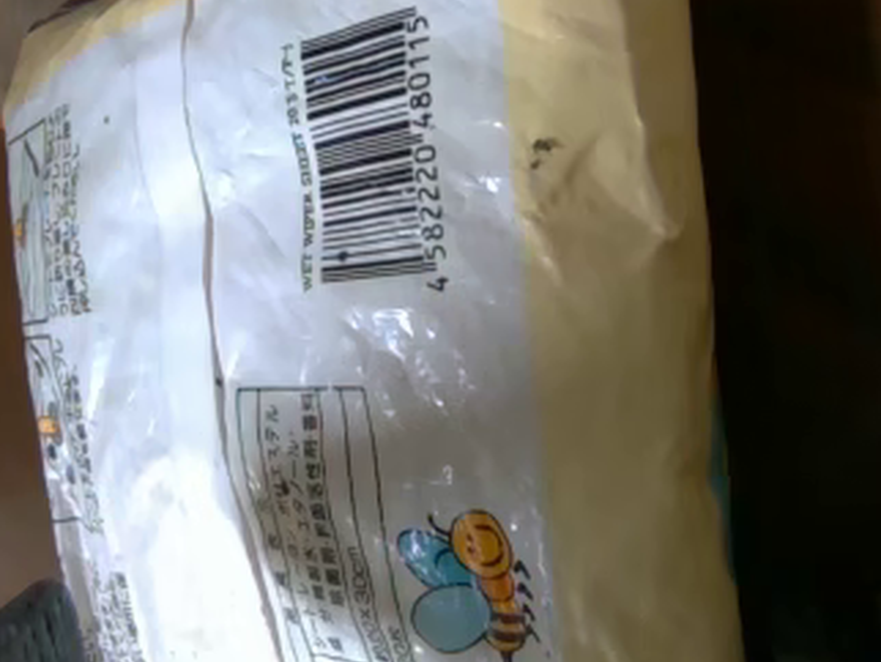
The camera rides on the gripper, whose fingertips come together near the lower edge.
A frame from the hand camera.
**Could you estimate how far the barcode at (357, 56) is from the camera (m)?**
Maybe 0.086 m.

**I need the offset from my fingertips to the bag at (357, 160) along my own left/right, up/down and forward/back axes. (in m)**
Move the gripper 0.001 m to the left, 0.048 m up and 0.013 m forward.

**Sideways, where's the barcode at (357, 56) compared to the fingertips (m)?**
My estimate is 0.001 m to the left.

